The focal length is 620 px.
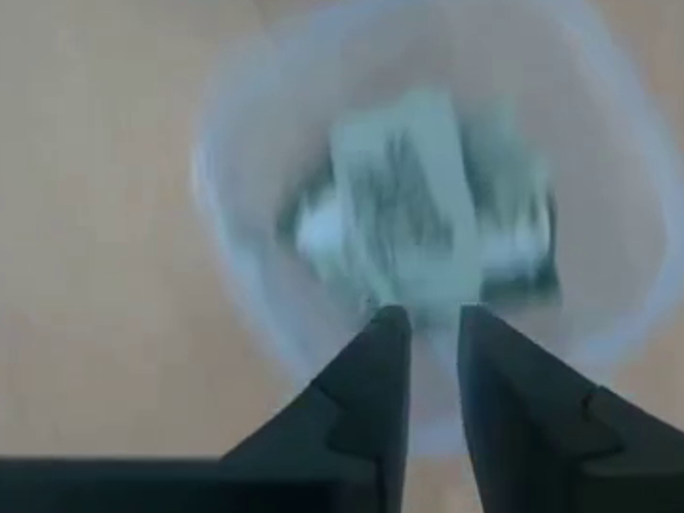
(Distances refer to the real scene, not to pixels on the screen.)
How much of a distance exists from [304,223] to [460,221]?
0.04m

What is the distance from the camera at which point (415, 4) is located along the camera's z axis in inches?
6.86

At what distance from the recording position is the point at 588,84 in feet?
0.57

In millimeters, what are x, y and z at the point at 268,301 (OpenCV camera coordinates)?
(-19, 12, 165)

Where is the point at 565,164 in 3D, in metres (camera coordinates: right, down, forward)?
(0.063, -0.026, 0.172)

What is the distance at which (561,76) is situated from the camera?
0.17 m

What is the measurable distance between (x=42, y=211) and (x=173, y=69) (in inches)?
2.03

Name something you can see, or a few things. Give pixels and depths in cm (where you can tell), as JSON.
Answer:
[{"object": "pale green packet", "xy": [417, 209], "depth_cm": 15.7}, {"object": "small clear cup", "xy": [614, 192]}]

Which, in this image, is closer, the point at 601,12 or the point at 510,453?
the point at 510,453

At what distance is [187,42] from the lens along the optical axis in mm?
171

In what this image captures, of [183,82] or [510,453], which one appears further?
[183,82]

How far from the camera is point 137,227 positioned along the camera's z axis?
0.17m

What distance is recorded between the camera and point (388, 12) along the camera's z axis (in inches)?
6.84

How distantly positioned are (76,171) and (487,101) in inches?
4.49

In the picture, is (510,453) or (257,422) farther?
(257,422)

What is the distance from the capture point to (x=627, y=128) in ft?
0.57

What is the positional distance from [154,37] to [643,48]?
0.458ft

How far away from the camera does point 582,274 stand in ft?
0.56
